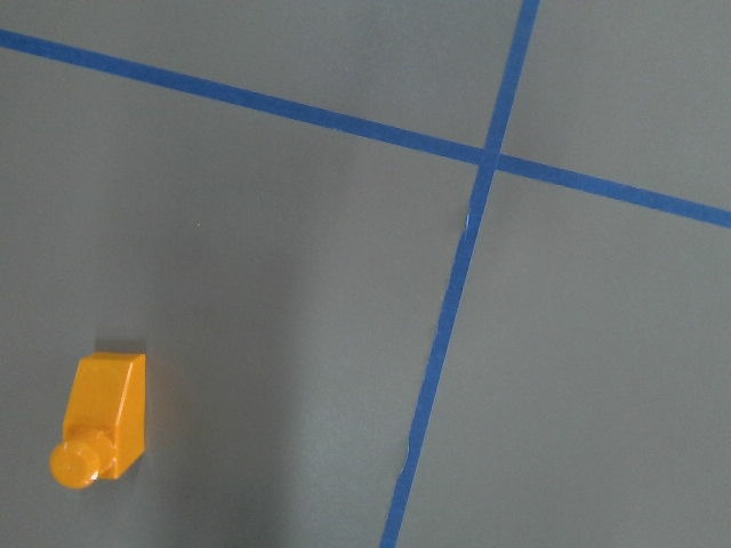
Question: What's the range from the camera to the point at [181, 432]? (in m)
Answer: 0.330 metres

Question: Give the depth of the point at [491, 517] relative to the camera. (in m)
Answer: 0.338 metres

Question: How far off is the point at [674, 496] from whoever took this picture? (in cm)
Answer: 33.9 centimetres

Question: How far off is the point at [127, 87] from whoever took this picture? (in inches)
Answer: 12.2 inches

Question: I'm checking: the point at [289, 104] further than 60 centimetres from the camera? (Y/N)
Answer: N

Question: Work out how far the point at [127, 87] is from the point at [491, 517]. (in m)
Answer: 0.347 metres

